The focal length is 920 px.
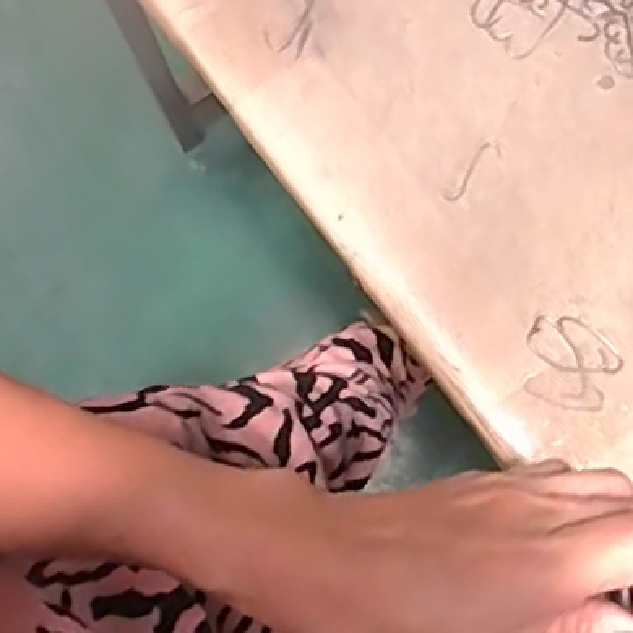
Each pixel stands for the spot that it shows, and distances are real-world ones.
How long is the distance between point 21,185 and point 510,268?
3.216 feet

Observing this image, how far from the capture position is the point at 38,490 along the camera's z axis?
0.318 metres

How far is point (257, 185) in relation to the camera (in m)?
1.215

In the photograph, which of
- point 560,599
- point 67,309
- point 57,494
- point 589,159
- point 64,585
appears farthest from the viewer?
point 67,309

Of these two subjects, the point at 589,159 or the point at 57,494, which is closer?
the point at 57,494

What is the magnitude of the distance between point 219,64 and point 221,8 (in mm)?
31

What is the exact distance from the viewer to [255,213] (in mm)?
1206

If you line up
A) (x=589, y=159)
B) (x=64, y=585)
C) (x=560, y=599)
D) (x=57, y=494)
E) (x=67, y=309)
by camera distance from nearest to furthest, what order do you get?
(x=560, y=599)
(x=57, y=494)
(x=64, y=585)
(x=589, y=159)
(x=67, y=309)

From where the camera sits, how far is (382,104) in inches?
18.20

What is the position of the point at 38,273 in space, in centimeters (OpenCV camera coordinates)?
(-37.0, -5.9, 125.9)

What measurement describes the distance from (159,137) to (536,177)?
88.7 cm

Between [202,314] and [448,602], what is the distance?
37.53 inches

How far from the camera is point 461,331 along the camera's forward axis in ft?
1.438

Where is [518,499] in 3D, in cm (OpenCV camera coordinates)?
(6.3, 5.6, 28.6)

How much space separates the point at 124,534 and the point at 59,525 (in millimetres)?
25

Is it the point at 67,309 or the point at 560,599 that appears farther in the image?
the point at 67,309

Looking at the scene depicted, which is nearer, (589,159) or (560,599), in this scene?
(560,599)

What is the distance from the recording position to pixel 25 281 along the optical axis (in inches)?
49.57

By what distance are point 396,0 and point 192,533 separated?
0.302 meters

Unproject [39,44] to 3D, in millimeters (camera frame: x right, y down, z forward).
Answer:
(-386, -383, 1305)

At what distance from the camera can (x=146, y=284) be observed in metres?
1.226

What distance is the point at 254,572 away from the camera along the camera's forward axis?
0.292 m

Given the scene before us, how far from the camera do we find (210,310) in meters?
1.193
